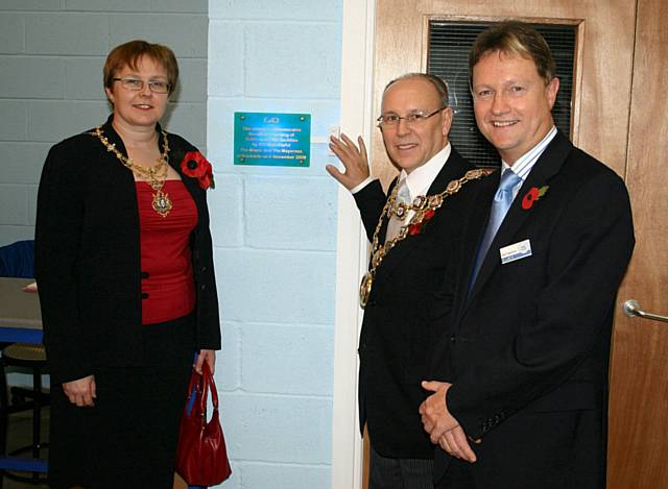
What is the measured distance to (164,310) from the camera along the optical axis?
1.98 m

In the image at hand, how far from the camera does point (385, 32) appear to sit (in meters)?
2.22

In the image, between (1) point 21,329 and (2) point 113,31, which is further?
(2) point 113,31

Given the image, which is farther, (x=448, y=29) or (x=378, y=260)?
(x=448, y=29)

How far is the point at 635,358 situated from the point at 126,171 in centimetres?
168

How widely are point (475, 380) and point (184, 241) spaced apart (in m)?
1.02

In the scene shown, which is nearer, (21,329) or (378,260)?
(378,260)

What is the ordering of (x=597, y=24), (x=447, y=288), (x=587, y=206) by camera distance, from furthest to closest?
(x=597, y=24)
(x=447, y=288)
(x=587, y=206)

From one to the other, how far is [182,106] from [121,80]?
7.46ft

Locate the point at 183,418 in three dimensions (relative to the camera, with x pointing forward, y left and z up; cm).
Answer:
(211, 46, -53)

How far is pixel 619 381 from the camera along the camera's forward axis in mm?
2242

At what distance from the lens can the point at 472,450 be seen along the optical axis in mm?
1445

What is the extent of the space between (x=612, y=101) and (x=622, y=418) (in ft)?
3.36

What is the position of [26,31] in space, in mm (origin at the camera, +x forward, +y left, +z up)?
(4137, 1840, 1274)

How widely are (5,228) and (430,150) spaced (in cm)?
330

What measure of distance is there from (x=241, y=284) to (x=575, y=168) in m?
1.23

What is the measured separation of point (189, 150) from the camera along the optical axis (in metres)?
2.11

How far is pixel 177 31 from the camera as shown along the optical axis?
161 inches

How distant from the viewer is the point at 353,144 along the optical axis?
2189mm

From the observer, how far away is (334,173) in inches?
86.2

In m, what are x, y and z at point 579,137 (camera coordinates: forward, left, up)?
(2.21, -0.79, 0.34)

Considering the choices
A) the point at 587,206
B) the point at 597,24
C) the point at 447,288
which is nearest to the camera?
the point at 587,206

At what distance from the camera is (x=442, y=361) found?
5.22ft
